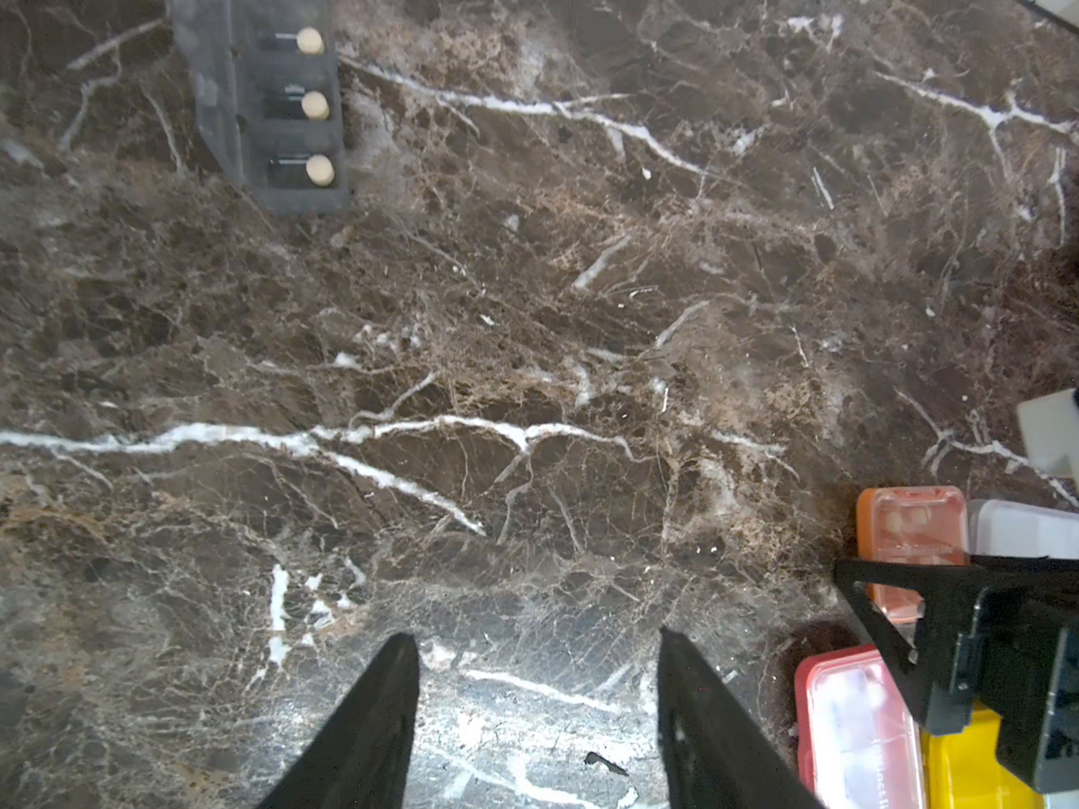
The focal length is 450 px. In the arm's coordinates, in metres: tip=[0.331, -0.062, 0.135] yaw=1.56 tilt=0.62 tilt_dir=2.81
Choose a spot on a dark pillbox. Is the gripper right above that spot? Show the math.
Dark pillbox: at (273, 104)
Spot straight below the gripper: (476, 550)
Offset right in the image ≈ -0.097 m
Offset up in the image ≈ 0.194 m
Image right, in the arm's axes = (cos(yaw), sin(yaw)) = (cos(1.56), sin(1.56)) = (0.011, 1.000)
Image up, in the arm's axes = (-sin(yaw), cos(yaw)) = (-1.000, 0.011)
Move = offset right · image right + offset up · image up = -0.097 · (0.011, 1.000) + 0.194 · (-1.000, 0.011) = (-0.195, -0.095) m
New position = tip + move = (0.331, -0.062) + (-0.195, -0.095) = (0.136, -0.157) m
Length of the move = √((-0.195)² + (-0.095)²) = 0.217 m
Lined up (within 0.02 m)? 0.217 ≥ 0.02, so no
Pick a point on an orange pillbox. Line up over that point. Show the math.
Orange pillbox: at (910, 541)
Spot straight below the gripper: (476, 550)
Offset right in the image ≈ 0.241 m
Offset up in the image ≈ -0.003 m
Image right, in the arm's axes = (cos(yaw), sin(yaw)) = (cos(1.56), sin(1.56)) = (0.011, 1.000)
Image up, in the arm's axes = (-sin(yaw), cos(yaw)) = (-1.000, 0.011)
Move = offset right · image right + offset up · image up = 0.241 · (0.011, 1.000) + (-0.003) · (-1.000, 0.011) = (0.006, 0.241) m
New position = tip + move = (0.331, -0.062) + (0.006, 0.241) = (0.337, 0.179) m
Length of the move = √(0.006² + 0.241²) = 0.241 m
Lined up already (within 0.02 m)? 0.241 ≥ 0.02, so no
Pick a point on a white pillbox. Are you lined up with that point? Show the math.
White pillbox: at (1028, 532)
Spot straight below the gripper: (476, 550)
Offset right in the image ≈ 0.329 m
Offset up in the image ≈ -0.002 m
Image right, in the arm's axes = (cos(yaw), sin(yaw)) = (cos(1.56), sin(1.56)) = (0.011, 1.000)
Image up, in the arm's axes = (-sin(yaw), cos(yaw)) = (-1.000, 0.011)
Move = offset right · image right + offset up · image up = 0.329 · (0.011, 1.000) + (-0.002) · (-1.000, 0.011) = (0.006, 0.329) m
New position = tip + move = (0.331, -0.062) + (0.006, 0.329) = (0.337, 0.267) m
Length of the move = √(0.006² + 0.329²) = 0.329 m
Lined up (within 0.02 m)? 0.329 ≥ 0.02, so no
